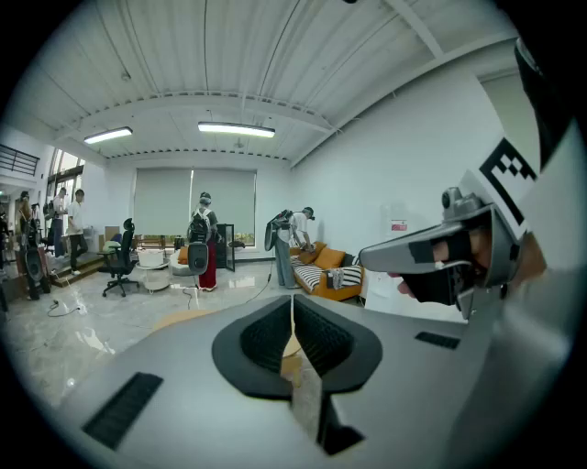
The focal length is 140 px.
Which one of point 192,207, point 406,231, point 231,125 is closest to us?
point 406,231

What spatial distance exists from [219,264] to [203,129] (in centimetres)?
265.8

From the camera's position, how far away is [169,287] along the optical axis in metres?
1.738

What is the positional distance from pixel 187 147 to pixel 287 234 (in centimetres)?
313.8

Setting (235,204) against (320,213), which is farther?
(235,204)

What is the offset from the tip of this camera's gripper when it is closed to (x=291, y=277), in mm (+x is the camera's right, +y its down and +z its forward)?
(-13, 687, 1986)

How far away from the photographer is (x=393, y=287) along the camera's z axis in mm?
1032

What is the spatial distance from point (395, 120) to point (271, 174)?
10.412 ft

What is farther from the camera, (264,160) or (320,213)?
(264,160)

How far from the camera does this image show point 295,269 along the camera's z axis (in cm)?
212.6

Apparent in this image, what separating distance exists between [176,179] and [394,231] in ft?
14.530

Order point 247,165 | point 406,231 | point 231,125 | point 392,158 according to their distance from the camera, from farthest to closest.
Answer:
point 247,165 > point 231,125 > point 392,158 > point 406,231

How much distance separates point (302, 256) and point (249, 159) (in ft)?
9.034

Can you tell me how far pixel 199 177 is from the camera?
3.059 m

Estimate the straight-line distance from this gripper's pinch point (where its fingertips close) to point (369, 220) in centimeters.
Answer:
183.9

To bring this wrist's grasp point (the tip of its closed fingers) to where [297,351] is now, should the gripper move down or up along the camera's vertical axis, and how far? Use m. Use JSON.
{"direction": "down", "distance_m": 0.580}

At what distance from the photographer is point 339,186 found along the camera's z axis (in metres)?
2.140

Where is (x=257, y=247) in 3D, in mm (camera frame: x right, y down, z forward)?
(-925, 483, 3655)

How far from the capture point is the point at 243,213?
3623 millimetres

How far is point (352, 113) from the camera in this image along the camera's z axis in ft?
4.919

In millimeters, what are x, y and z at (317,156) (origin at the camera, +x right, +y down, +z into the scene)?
(549, -1546, 2662)

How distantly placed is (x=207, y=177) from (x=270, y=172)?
168.9 cm

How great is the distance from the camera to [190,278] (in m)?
2.210

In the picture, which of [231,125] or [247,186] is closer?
[231,125]

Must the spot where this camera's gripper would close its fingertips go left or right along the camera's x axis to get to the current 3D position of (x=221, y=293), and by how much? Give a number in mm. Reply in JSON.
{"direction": "left", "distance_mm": 1064}

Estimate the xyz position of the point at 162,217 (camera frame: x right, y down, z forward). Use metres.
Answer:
(-3.220, -0.311, 2.716)

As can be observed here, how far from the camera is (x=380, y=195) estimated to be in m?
1.477
